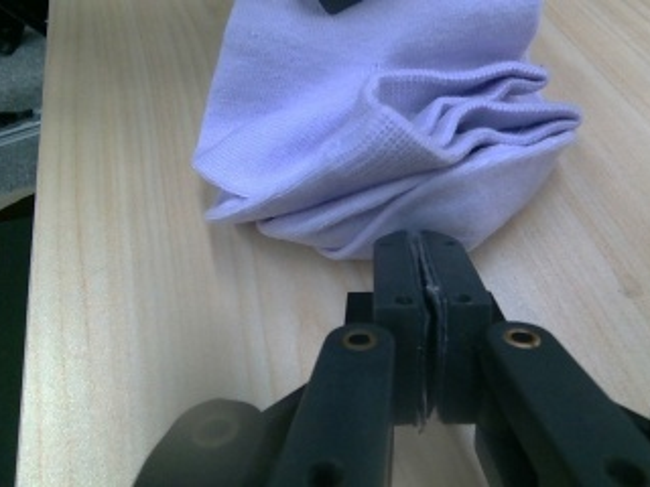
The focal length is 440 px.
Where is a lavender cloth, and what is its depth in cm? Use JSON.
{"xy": [382, 128], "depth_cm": 8.1}
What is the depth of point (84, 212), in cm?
13.5
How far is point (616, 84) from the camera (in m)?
0.15
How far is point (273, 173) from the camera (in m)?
0.10
